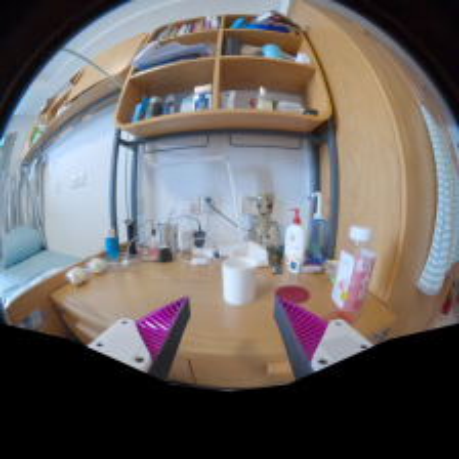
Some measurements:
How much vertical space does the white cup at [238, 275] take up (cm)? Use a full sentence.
As it sits, the white cup at [238, 275] is 8.8 centimetres tall.
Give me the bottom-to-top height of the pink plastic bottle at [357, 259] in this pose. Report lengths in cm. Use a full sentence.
As it sits, the pink plastic bottle at [357, 259] is 18.5 centimetres tall.
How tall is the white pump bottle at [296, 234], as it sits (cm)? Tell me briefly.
The white pump bottle at [296, 234] stands 15.5 centimetres high.
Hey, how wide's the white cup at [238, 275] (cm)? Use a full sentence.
The physical width of the white cup at [238, 275] comes out to 6.4 centimetres.
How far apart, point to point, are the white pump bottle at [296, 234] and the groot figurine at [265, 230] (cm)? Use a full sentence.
Measured in 3D, the distance from the white pump bottle at [296, 234] to the groot figurine at [265, 230] is 13.9 centimetres.
